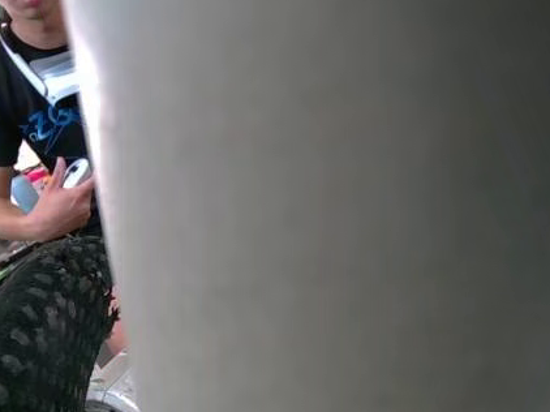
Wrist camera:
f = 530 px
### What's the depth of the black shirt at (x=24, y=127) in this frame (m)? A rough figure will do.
About 0.98 m.

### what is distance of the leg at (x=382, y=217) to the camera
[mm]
Looks like 48 mm.

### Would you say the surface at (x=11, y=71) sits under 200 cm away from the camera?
Yes

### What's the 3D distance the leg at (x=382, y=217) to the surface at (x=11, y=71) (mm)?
Around 1043 mm.

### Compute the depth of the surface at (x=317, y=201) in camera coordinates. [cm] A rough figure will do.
About 5 cm from the camera.

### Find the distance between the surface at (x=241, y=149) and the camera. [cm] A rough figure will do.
Looks like 5 cm.

